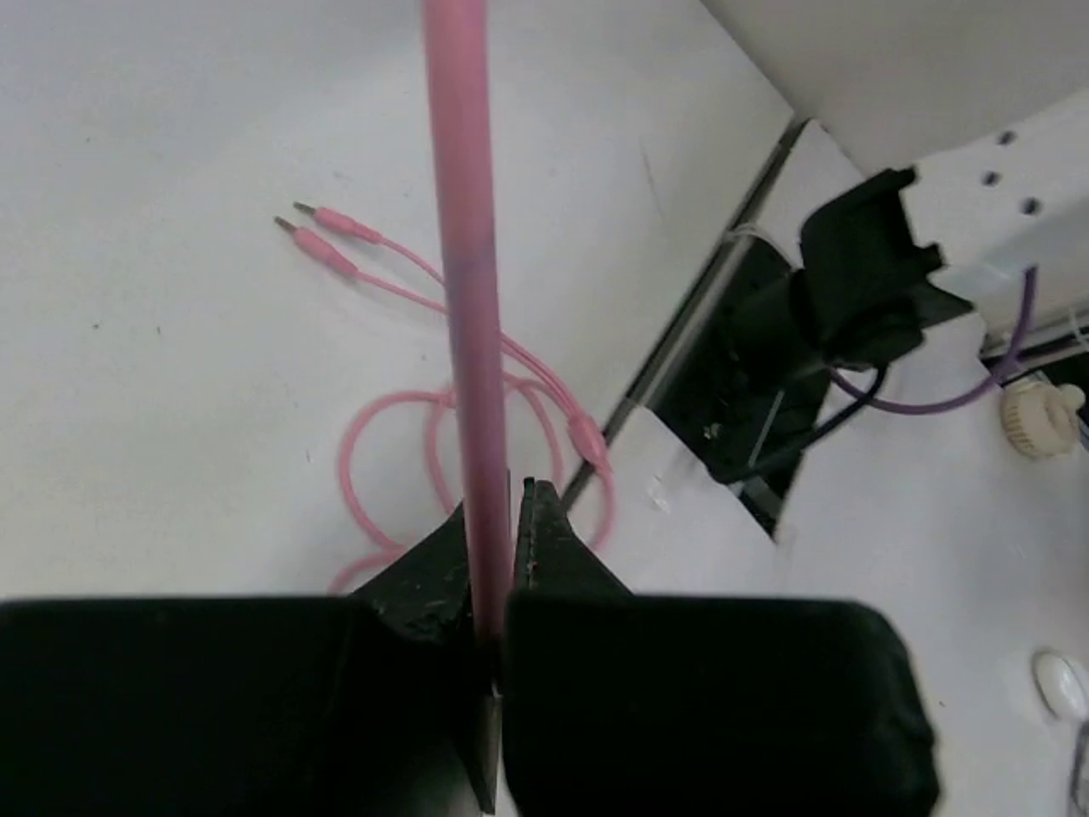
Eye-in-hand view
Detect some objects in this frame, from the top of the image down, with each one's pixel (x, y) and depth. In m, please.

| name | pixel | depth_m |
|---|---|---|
| beige plastic knob | [1040, 421] | 0.605 |
| white round button | [1060, 688] | 0.524 |

